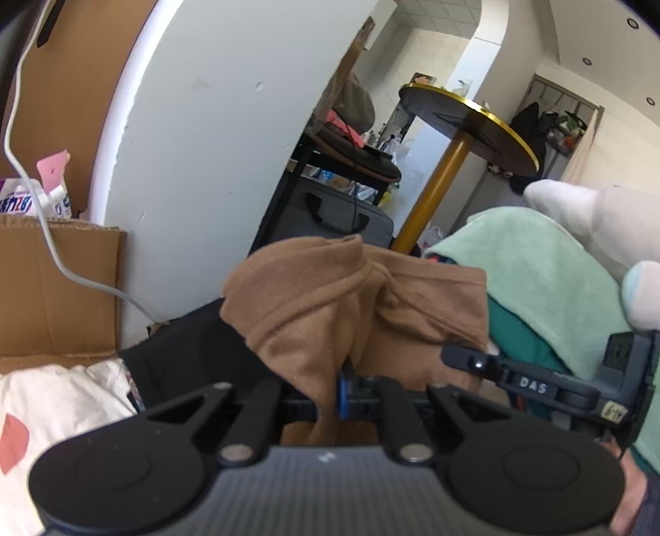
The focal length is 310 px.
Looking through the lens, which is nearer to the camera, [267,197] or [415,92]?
[267,197]

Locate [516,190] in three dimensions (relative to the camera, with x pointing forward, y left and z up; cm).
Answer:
(204.5, -156.5, 81.9)

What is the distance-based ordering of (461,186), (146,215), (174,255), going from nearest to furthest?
1. (146,215)
2. (174,255)
3. (461,186)

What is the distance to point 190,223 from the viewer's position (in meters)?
0.37

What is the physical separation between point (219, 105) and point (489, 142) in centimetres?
87.2

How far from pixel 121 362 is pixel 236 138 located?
0.35m

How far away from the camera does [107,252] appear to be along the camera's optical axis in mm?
289

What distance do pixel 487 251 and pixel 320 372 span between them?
286mm

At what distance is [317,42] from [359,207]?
47.1cm

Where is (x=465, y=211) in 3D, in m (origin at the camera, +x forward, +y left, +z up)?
(2.461, -1.254, 0.710)

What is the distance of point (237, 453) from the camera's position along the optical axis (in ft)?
0.19

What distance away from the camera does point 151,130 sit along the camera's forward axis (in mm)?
261

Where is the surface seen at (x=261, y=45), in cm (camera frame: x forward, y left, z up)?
(27.1, 7.7, 29.3)

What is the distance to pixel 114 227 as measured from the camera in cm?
28.2

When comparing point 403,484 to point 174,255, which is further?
point 174,255

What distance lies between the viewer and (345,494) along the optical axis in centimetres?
4.7

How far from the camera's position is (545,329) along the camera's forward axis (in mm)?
256

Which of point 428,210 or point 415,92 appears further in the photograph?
point 428,210

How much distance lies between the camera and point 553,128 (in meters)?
1.72

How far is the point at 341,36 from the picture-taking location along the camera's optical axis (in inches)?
12.47

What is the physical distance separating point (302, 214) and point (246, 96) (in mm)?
387

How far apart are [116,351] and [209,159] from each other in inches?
12.31

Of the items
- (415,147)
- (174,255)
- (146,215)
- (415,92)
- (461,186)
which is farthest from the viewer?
(461,186)
